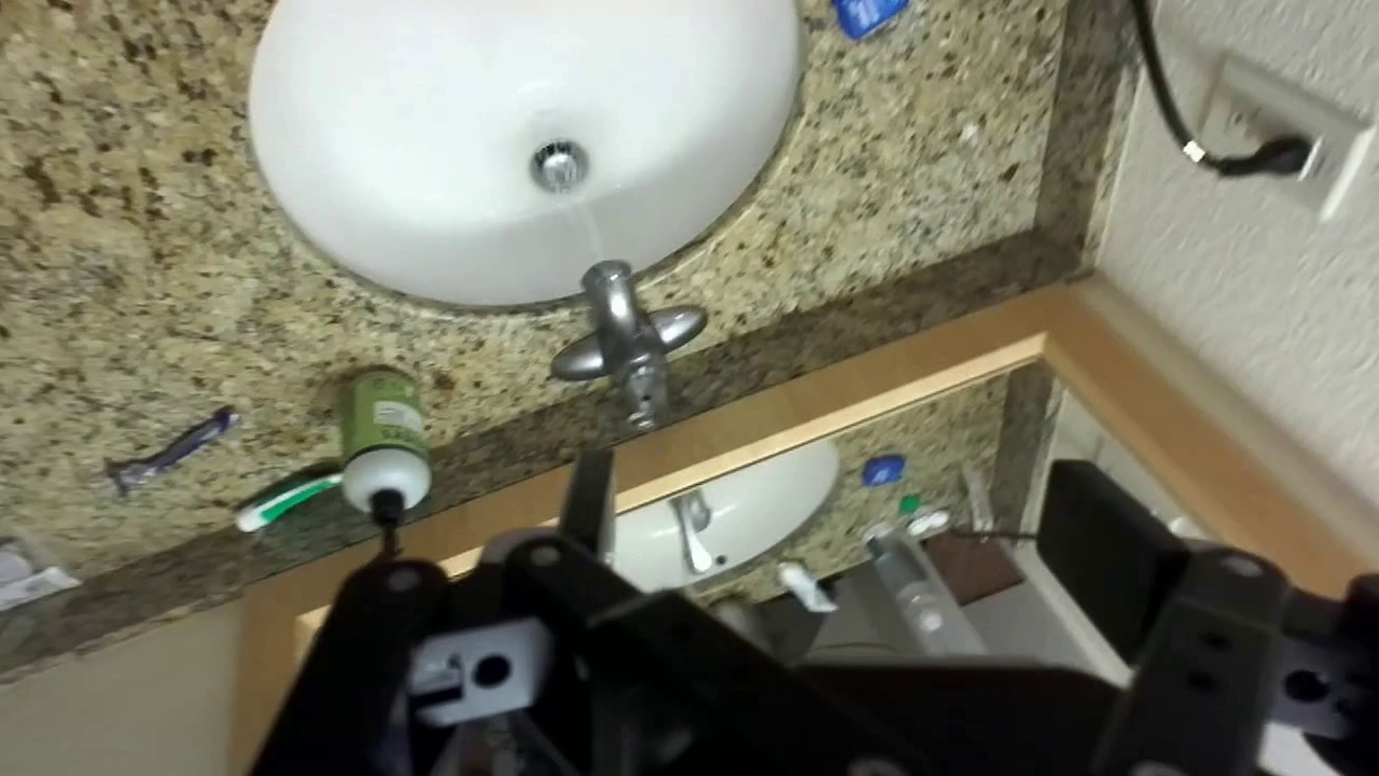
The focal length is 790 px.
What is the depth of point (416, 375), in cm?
72.7
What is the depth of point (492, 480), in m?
0.752
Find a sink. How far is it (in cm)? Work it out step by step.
Position in the image: (463, 120)
Edges: (254, 153), (774, 153)
Size in pixels = 774 - 254 = 520 px
Actual size ≈ 39.7 cm
Depth = focal length × actual size / size in pixels = 790 × 39.7 / 520 = 60.3 cm
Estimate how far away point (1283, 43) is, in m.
0.507
